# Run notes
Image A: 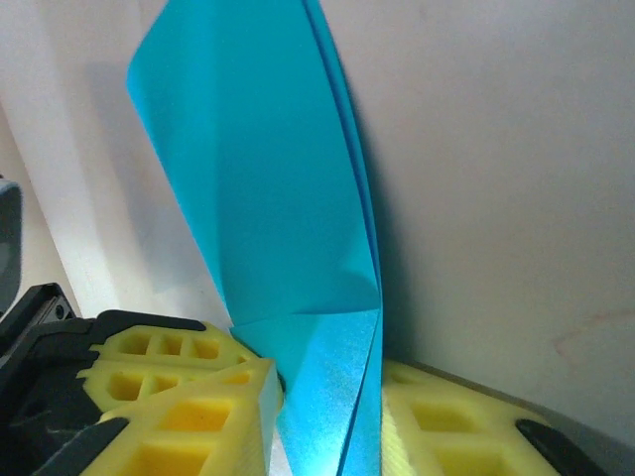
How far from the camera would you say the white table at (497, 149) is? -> approximately 61 mm
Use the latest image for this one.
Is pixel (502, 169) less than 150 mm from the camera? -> yes
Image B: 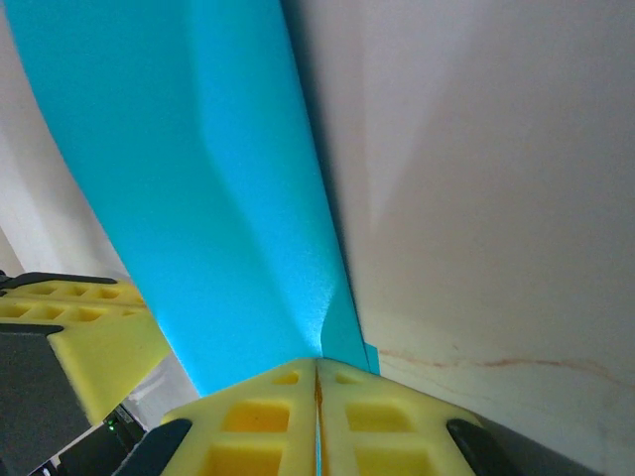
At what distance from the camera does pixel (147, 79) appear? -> approximately 89 mm
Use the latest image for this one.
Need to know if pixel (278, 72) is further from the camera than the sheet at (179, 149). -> no
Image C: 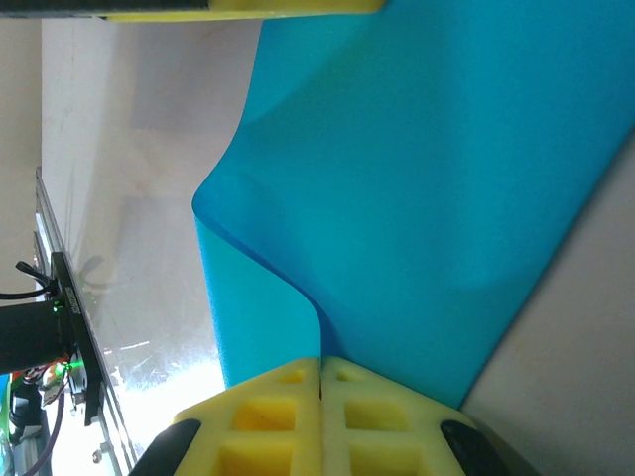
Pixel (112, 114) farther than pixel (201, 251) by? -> approximately 95 mm
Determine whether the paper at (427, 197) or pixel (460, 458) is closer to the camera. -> pixel (460, 458)
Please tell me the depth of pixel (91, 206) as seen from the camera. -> approximately 314 mm
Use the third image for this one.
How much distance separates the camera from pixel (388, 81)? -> approximately 82 mm
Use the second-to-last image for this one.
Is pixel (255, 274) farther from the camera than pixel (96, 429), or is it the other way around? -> pixel (96, 429)
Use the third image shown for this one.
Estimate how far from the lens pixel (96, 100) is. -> approximately 279 mm
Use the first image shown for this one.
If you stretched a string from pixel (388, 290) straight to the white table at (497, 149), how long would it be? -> approximately 39 mm
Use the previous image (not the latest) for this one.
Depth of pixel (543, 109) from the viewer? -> approximately 40 mm
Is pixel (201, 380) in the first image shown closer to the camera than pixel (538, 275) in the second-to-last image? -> no
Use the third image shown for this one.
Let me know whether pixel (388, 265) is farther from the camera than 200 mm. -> no
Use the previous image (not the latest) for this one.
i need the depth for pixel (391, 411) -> approximately 72 mm
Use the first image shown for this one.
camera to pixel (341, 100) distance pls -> approximately 79 mm
